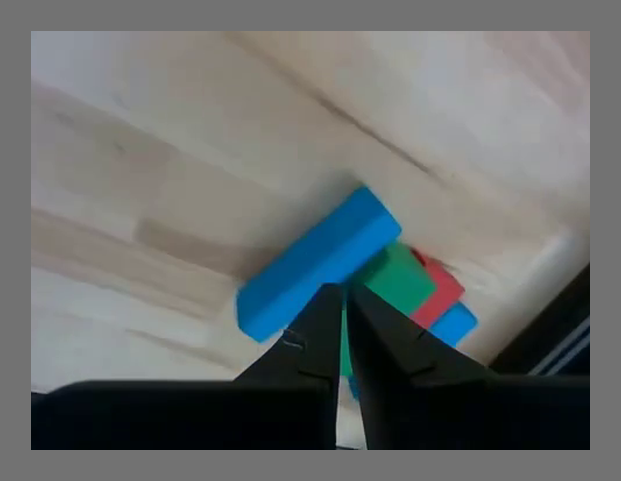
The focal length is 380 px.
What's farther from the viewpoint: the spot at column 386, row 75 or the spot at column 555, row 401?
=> I think the spot at column 386, row 75.
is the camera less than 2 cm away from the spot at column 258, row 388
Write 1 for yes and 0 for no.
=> 0
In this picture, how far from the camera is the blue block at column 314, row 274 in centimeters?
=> 15.1 cm, roughly.
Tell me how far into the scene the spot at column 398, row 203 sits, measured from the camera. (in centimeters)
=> 16.5 cm from the camera.
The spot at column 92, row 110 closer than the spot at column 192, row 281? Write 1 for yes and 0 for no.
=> 1
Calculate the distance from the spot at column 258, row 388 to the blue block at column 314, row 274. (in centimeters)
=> I get 11.7 cm.
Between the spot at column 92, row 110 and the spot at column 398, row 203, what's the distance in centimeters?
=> Estimated: 12.2 cm.
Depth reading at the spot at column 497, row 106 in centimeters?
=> Estimated at 14.8 cm.
